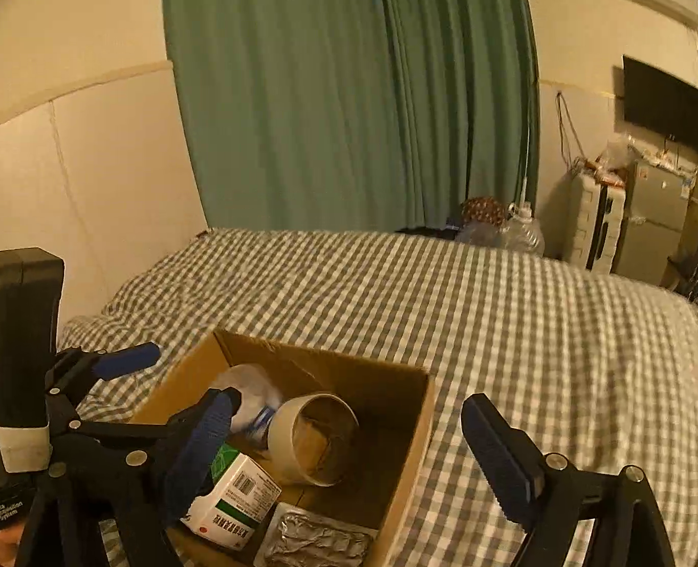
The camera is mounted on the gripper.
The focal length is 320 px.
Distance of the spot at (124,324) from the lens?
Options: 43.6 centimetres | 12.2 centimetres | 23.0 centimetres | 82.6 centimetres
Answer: 43.6 centimetres
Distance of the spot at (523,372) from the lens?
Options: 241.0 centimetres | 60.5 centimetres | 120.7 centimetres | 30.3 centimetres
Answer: 30.3 centimetres
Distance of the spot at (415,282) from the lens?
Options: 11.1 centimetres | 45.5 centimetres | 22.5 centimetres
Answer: 45.5 centimetres
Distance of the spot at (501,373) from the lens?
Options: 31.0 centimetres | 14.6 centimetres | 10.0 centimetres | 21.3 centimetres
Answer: 31.0 centimetres
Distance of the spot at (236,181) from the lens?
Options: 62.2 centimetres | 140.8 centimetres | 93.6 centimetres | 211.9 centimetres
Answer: 93.6 centimetres
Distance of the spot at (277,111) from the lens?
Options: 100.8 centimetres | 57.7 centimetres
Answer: 100.8 centimetres
